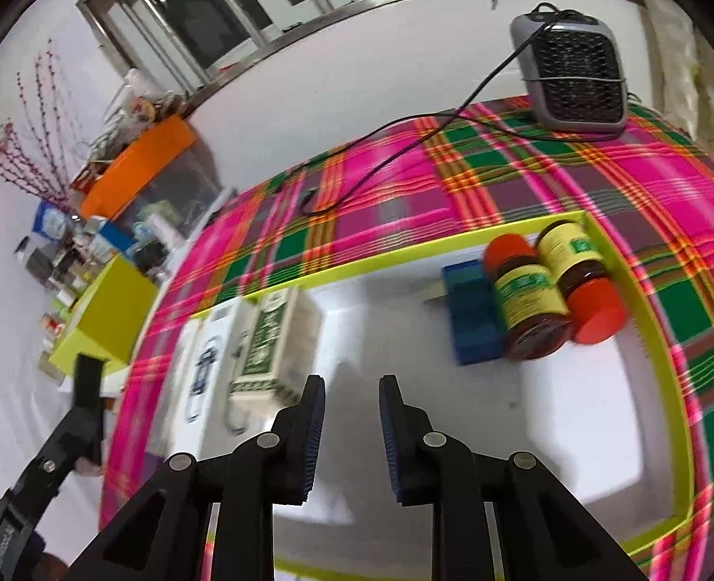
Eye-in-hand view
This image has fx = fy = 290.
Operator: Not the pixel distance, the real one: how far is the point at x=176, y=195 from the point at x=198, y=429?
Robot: ~51.6 centimetres
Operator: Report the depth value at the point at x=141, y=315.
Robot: ~35.6 centimetres
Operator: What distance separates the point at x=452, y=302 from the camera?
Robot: ~14.0 centimetres
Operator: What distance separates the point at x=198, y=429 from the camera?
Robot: ~11.8 centimetres
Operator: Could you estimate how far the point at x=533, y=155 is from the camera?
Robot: ~21.5 centimetres
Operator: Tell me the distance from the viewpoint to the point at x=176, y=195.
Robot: ~47.4 centimetres
